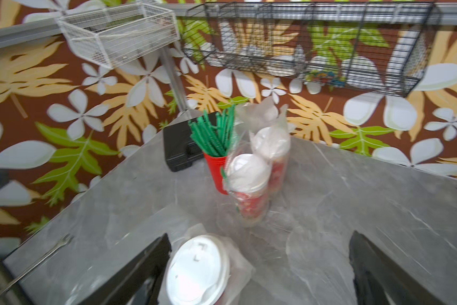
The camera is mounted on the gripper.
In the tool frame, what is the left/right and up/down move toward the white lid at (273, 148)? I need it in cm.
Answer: Right 3.9 centimetres and down 10.5 centimetres.
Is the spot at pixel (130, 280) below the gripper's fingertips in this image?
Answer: Yes.
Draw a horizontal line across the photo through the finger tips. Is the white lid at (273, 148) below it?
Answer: No.
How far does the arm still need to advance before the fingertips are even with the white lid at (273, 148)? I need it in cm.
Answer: Approximately 30.3 centimetres.
